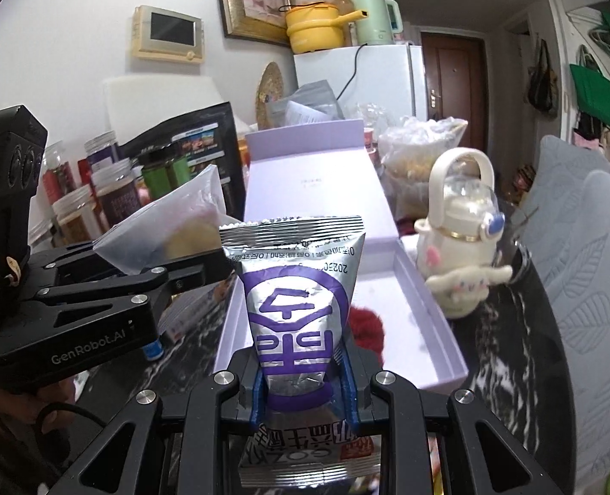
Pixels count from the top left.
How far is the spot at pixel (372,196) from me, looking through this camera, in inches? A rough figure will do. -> That's 16 inches.
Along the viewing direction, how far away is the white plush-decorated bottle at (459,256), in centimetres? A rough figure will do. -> Close to 23 centimetres.
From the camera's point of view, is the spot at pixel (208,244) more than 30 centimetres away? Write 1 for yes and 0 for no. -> 0
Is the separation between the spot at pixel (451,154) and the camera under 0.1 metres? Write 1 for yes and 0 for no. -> 0
